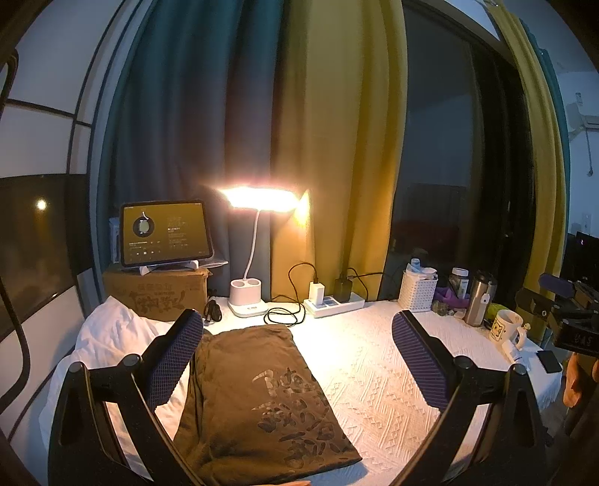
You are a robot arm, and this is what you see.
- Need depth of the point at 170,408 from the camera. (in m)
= 0.244
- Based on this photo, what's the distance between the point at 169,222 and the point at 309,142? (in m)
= 0.403
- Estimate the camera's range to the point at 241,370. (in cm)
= 36.7
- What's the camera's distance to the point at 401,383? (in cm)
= 37.0
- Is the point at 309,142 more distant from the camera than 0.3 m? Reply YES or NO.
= YES
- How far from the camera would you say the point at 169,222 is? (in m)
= 0.524
